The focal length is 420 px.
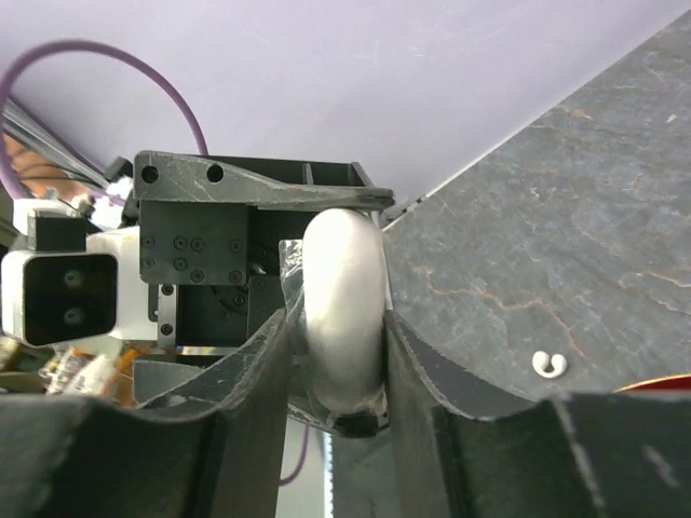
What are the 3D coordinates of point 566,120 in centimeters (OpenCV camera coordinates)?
(29.2, -18.3, 54.9)

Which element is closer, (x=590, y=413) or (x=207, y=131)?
(x=590, y=413)

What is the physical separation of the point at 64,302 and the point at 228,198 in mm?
99

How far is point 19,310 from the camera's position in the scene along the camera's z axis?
0.180m

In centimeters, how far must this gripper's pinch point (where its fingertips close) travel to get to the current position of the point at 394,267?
48.7

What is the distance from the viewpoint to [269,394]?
96mm

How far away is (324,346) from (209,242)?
9.9 cm

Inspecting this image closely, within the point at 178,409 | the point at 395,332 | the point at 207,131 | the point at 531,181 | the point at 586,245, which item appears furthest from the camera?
the point at 207,131

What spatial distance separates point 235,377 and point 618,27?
73.5cm

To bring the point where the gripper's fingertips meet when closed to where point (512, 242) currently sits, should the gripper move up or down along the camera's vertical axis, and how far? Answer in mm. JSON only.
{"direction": "up", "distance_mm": 42}

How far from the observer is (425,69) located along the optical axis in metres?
0.618

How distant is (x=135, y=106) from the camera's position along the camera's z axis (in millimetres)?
635

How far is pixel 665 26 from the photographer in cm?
51.9

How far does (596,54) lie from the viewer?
24.00 inches

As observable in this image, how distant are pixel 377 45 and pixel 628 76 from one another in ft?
1.063

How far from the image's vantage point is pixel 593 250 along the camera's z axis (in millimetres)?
418

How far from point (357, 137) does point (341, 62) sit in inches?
4.72

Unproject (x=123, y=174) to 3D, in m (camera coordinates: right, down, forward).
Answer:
(-0.240, -0.094, 0.458)

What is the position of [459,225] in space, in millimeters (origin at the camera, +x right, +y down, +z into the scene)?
(159, -48, 580)

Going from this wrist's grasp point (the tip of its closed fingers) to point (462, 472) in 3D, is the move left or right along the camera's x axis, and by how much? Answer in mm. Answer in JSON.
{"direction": "right", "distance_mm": 18}

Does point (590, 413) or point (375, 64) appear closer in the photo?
point (590, 413)

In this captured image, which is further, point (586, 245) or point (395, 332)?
point (586, 245)

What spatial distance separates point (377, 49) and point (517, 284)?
0.382 metres

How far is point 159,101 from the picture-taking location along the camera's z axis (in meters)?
0.631

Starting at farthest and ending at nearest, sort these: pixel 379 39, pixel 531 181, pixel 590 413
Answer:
1. pixel 379 39
2. pixel 531 181
3. pixel 590 413

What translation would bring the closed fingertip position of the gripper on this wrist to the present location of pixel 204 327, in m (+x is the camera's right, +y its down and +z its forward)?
(-0.070, 0.014, 0.070)

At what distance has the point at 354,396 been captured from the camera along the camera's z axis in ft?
0.425
